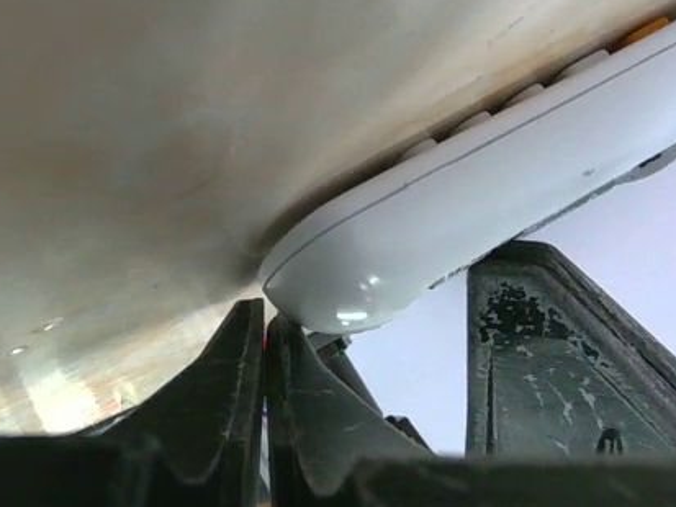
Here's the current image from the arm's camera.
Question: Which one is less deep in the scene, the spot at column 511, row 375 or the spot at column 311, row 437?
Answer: spot at column 311, row 437

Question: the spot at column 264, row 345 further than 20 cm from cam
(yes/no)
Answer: no

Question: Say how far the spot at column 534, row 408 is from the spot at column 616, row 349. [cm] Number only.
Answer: 1.9

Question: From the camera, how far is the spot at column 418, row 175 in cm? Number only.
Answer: 10.6

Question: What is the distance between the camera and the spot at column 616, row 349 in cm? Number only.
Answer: 12.1

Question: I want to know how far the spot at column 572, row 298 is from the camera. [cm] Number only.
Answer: 12.2

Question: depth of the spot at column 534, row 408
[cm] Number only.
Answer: 13.1

